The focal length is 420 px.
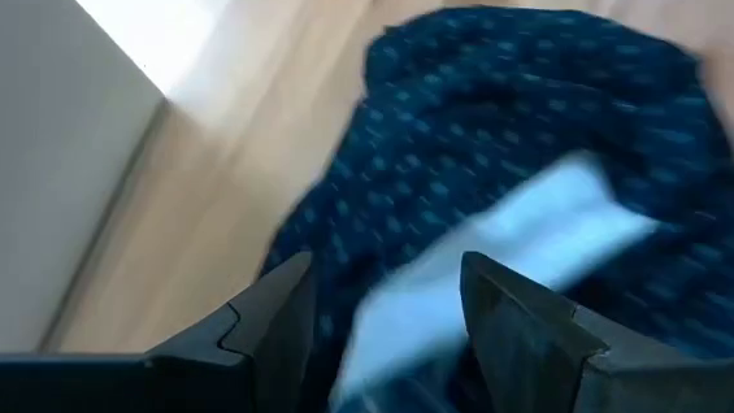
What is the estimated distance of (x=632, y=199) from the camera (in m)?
0.188

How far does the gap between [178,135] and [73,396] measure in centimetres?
25.9

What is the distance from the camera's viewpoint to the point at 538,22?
0.214 m

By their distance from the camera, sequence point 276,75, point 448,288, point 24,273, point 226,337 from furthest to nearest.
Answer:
1. point 276,75
2. point 24,273
3. point 448,288
4. point 226,337

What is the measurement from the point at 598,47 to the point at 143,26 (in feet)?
0.954

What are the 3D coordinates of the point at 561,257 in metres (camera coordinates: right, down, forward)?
(0.081, 0.021, 0.177)

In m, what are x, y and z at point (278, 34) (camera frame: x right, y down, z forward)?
(-0.059, -0.115, 0.277)

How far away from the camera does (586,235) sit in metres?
0.180

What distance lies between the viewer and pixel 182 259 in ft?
0.804

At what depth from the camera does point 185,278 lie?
0.242m

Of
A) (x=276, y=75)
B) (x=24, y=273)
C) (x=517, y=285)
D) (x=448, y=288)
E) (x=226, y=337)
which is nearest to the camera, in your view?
(x=226, y=337)

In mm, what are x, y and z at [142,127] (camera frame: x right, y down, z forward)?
(-144, -50, 263)

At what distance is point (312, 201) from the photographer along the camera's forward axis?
0.205 meters

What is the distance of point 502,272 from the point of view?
9.2 centimetres

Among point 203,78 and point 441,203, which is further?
point 203,78

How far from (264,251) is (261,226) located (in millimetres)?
15

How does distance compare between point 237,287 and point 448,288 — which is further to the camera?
point 237,287

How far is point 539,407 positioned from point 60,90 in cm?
23.0

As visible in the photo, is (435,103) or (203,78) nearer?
(435,103)

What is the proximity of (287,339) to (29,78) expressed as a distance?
0.183m

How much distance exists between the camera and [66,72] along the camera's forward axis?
0.193 m

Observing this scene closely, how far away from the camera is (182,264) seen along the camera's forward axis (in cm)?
24.4

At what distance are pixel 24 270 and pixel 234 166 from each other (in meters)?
0.120
